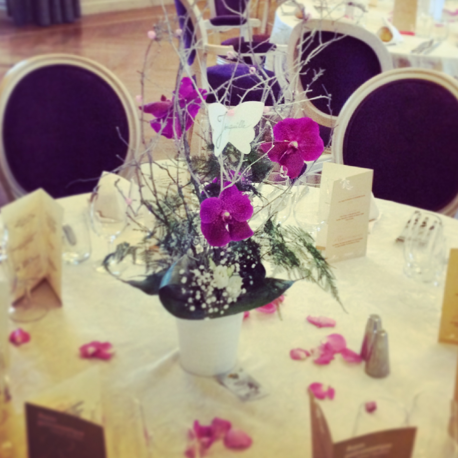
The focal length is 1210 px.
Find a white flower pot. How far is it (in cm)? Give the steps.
Position in the image: (208, 344)
Endpoints: (180, 360), (242, 325)
Span in pixels = √((242 - 180)² + (360 - 325)²) = 71 px
Real span ≈ 12.8 cm
Depth = focal length × real span / span in pixels = 1210 × 12.8 / 71 = 218.1 cm
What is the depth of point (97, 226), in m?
2.636
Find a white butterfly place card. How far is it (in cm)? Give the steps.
Position in the image: (234, 124)
Endpoints: (214, 142), (263, 103)
Span in pixels = √((263 - 214)² + (142 - 103)²) = 63 px
Real span ≈ 10.5 cm
Depth = focal length × real span / span in pixels = 1210 × 10.5 / 63 = 201.7 cm
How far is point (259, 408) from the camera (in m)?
2.129
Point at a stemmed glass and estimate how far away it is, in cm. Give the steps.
Position in the image: (106, 226)
Endpoints: (96, 190), (108, 271)
Span in pixels = √((108 - 96)² + (271 - 190)²) = 82 px
Real span ≈ 18.1 cm
Depth = focal length × real span / span in pixels = 1210 × 18.1 / 82 = 267.1 cm
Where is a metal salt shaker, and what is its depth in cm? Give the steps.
Position in the image: (379, 356)
Endpoints: (376, 377), (383, 329)
Span in pixels = √((383 - 376)² + (377 - 329)²) = 49 px
Real span ≈ 8.8 cm
Depth = focal length × real span / span in pixels = 1210 × 8.8 / 49 = 217.3 cm
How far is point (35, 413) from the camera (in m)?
1.836
